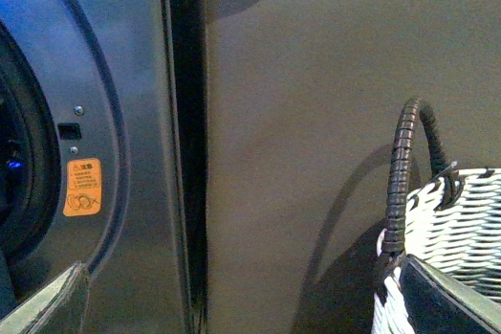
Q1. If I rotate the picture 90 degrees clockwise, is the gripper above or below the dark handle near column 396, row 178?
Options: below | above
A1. above

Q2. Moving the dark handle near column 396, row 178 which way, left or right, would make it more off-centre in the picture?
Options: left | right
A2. right

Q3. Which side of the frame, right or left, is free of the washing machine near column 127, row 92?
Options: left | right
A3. right

